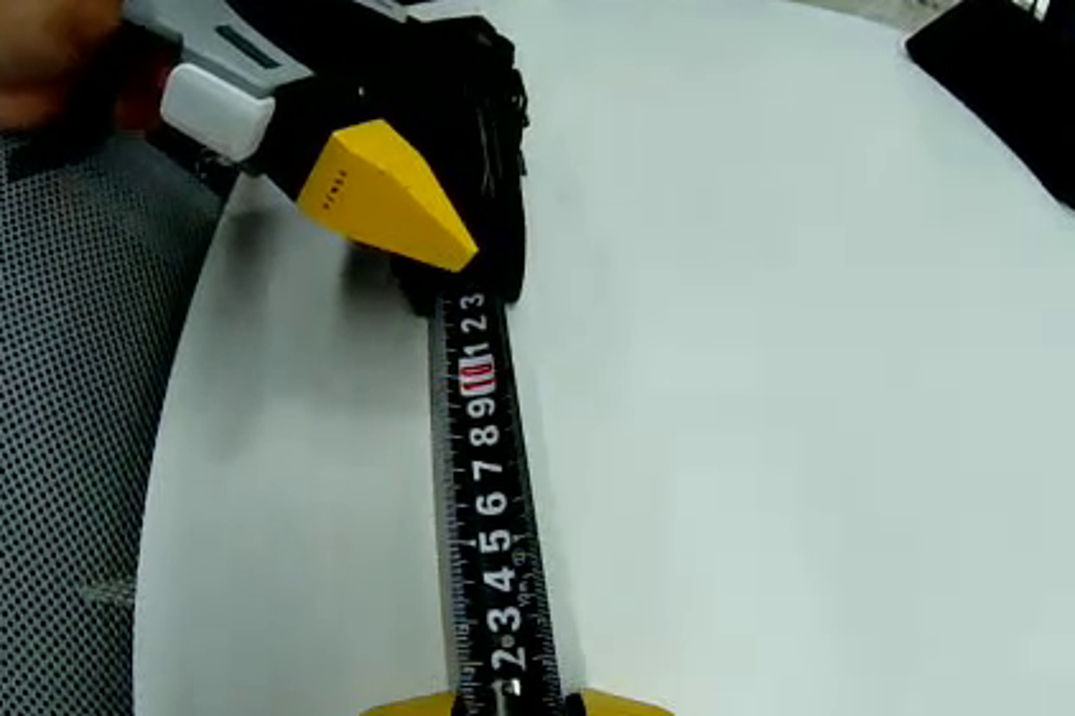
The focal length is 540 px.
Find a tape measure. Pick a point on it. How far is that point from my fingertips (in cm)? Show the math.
Where the fingertips would meet: at (533, 670), depth ≈ 12.5 cm
Tape measure: at (503, 645), depth ≈ 11.0 cm
Ahead = object depth - fingertip depth = 11.0 - 12.5 = -1.5 cm
Right of the fingertips ≈ -0.7 cm
Down from the fingertips ≈ -1.4 cm
Total distance = √(ahead² + right² + down²) = √((-1.5)² + (-0.7)² + (-1.4)²) = 2.2 cm
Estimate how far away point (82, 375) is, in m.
0.175
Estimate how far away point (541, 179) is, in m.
0.217
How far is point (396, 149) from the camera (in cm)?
13.2
